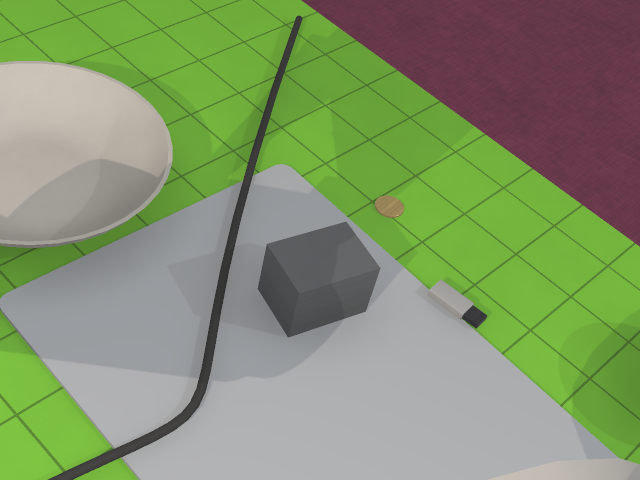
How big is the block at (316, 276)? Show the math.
True span: about 7.6 cm
Opposite edges: (262, 295), (373, 258)
Span in pixels = sqrt((373 - 262)^2 + (295 - 258)^2) = 117 px
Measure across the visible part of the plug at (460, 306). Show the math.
True span: about 4.1 cm
Opposite edges: (433, 286), (482, 322)
Span in pixels = sqrt((482 - 433)^2 + (322 - 286)^2) = 61 px
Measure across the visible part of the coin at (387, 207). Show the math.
True span: about 2.1 cm
Opposite edges: (375, 207), (403, 207)
Span in pixels = 403 - 375 = 28 px
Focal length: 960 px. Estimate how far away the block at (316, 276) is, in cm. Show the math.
Distance from the camera = focal length * true span / span in pixels = 960 * 7.6 / 117 = 62.4 cm
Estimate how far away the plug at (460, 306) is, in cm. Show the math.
Distance from the camera = focal length * true span / span in pixels = 960 * 4.1 / 61 = 64.5 cm
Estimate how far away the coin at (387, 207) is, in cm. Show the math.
Distance from the camera = focal length * true span / span in pixels = 960 * 2.1 / 28 = 72.0 cm
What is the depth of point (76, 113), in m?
0.703
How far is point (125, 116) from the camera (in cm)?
69.6
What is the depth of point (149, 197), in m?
0.625
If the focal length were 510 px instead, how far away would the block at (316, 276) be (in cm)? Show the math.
Distance from the camera = focal length * true span / span in pixels = 510 * 7.6 / 117 = 33.1 cm
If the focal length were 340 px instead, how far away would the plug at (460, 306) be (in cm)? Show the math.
Distance from the camera = focal length * true span / span in pixels = 340 * 4.1 / 61 = 22.9 cm
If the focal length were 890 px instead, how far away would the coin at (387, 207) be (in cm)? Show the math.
Distance from the camera = focal length * true span / span in pixels = 890 * 2.1 / 28 = 66.8 cm
